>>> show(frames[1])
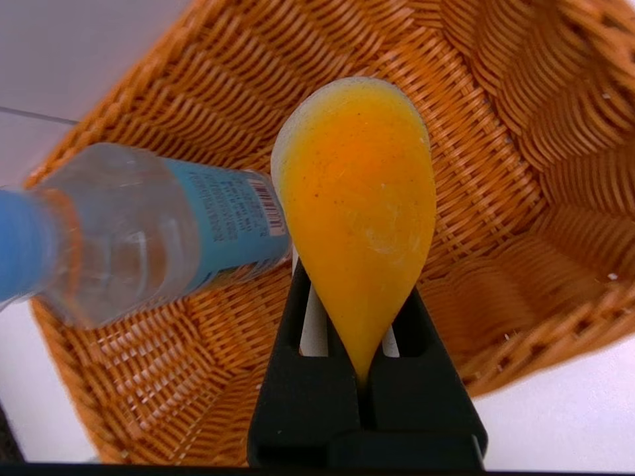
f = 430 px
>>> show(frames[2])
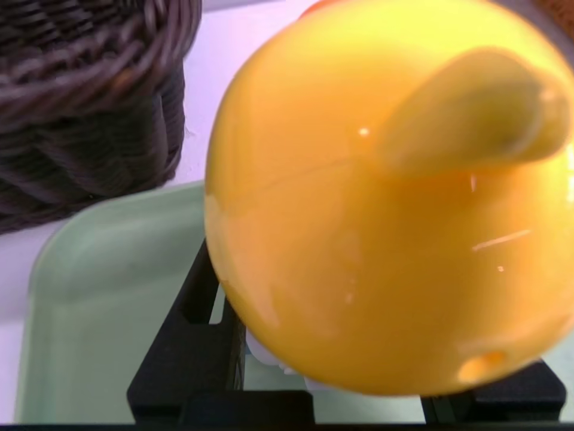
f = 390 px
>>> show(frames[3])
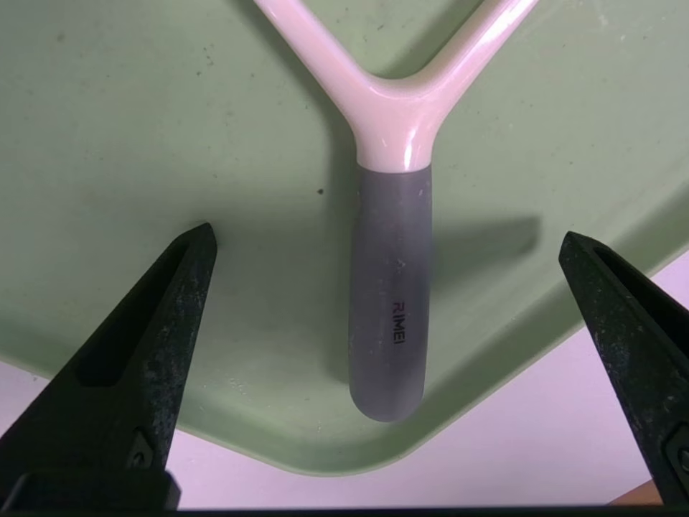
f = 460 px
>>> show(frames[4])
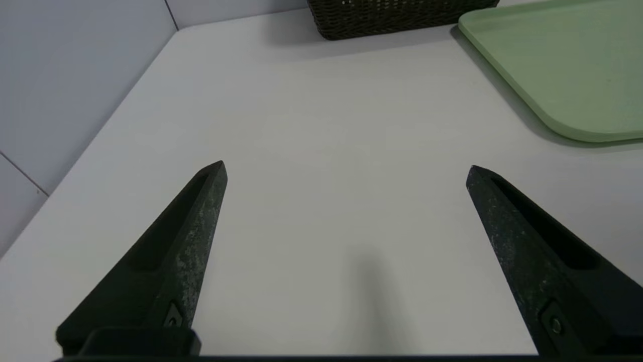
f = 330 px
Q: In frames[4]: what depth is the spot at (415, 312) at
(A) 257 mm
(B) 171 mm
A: B
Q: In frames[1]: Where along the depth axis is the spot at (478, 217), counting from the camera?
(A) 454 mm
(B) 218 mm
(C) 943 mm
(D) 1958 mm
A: B
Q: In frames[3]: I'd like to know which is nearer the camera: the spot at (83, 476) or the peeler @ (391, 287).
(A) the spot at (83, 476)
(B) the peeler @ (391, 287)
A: A
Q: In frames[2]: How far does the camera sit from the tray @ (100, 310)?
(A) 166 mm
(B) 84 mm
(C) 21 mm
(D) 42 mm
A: A
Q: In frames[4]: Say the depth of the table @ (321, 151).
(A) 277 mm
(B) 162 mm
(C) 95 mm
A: A
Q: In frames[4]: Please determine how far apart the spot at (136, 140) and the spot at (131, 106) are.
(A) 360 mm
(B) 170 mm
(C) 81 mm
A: C
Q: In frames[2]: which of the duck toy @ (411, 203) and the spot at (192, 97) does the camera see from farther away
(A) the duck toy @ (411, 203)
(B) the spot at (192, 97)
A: B
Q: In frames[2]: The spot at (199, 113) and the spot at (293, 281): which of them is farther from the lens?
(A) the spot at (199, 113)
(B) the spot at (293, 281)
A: A
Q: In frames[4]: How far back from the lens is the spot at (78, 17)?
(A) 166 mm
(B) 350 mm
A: B
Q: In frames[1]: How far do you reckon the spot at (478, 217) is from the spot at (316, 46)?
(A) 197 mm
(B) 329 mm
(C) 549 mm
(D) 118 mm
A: D
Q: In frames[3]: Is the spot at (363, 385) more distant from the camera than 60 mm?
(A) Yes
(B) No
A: A
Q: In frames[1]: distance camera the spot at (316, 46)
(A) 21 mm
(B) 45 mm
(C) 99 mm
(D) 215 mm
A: D
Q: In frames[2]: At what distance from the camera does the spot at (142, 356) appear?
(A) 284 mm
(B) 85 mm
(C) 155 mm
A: C
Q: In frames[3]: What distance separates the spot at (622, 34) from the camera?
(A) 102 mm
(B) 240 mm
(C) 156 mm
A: A
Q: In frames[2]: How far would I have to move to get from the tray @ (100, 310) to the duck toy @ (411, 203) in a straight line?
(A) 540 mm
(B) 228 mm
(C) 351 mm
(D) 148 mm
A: D
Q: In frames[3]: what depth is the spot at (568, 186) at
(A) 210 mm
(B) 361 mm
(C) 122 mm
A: C
